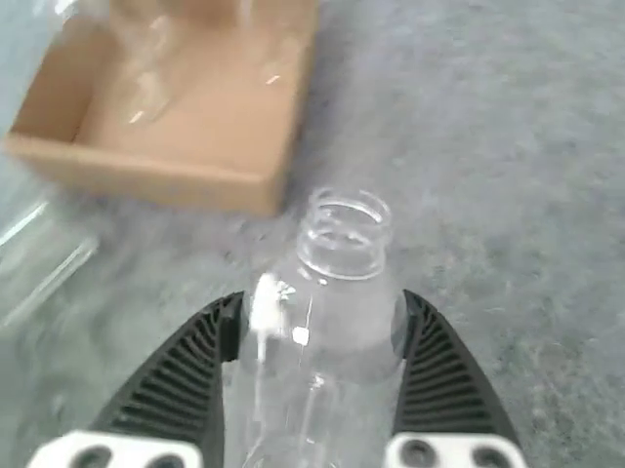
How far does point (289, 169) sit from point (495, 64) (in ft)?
0.586

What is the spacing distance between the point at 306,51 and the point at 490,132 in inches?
5.48

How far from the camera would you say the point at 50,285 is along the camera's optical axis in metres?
0.278

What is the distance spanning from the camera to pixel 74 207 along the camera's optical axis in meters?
0.298

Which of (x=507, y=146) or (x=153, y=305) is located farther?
(x=507, y=146)

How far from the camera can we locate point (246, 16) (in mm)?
317

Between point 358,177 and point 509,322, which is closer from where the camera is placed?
point 509,322

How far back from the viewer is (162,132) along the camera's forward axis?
31.8 centimetres

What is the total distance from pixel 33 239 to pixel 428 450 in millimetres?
301

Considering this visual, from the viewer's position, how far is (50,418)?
0.247 metres

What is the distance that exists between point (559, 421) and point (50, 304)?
0.302 m

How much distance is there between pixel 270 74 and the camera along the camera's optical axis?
13.15 inches

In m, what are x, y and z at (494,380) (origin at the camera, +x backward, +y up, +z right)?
(-0.246, -0.081, 0.096)

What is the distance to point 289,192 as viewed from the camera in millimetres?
298

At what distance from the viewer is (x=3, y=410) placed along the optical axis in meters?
0.250

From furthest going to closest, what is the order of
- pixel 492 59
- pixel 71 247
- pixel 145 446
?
pixel 492 59, pixel 71 247, pixel 145 446

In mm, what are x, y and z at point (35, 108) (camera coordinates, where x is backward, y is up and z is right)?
(-269, 77, -175)
